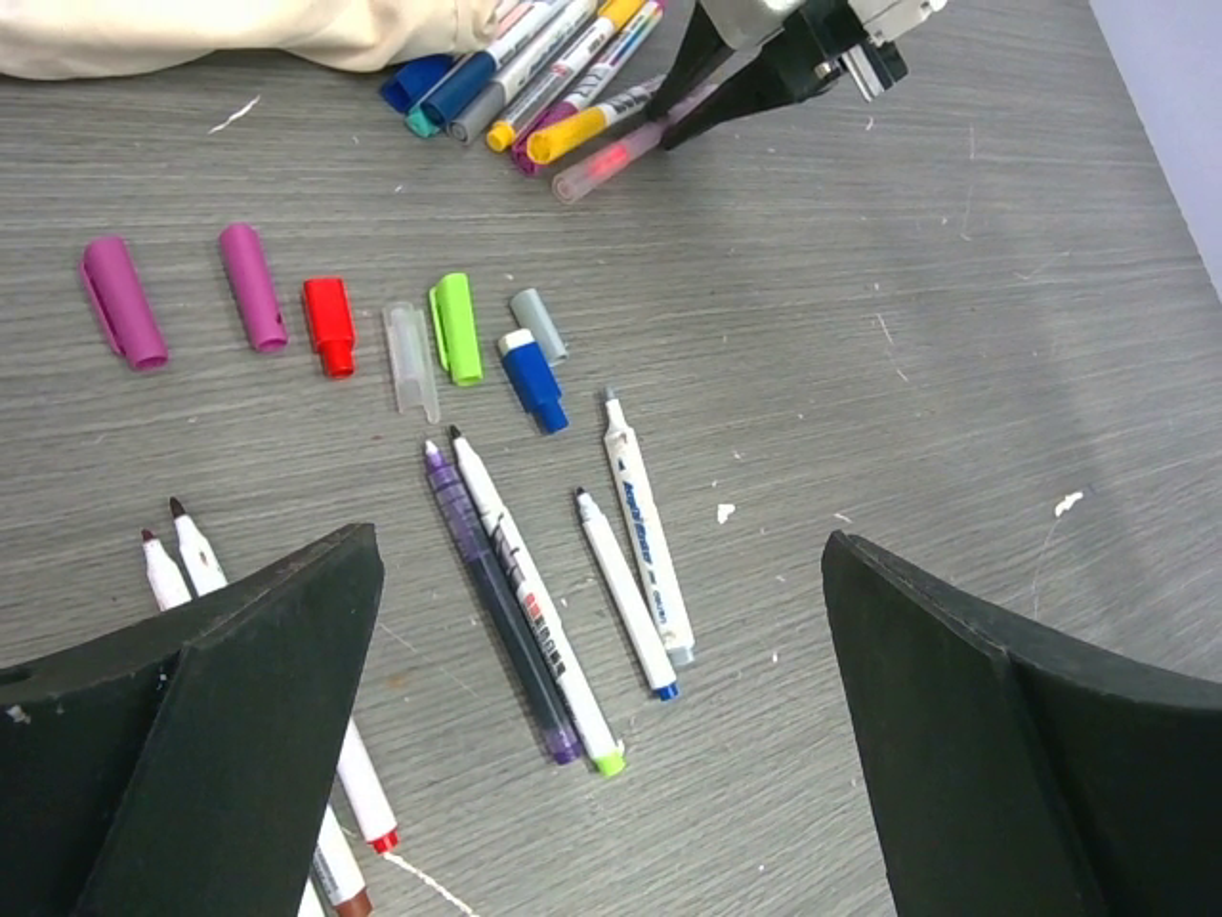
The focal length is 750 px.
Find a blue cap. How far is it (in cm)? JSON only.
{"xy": [524, 362], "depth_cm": 28.1}
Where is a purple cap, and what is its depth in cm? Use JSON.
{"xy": [107, 268], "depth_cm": 22.9}
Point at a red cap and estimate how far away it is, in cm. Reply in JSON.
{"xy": [329, 316], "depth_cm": 25.3}
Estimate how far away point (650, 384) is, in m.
0.32
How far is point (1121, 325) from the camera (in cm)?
49.9
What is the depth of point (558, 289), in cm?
31.1
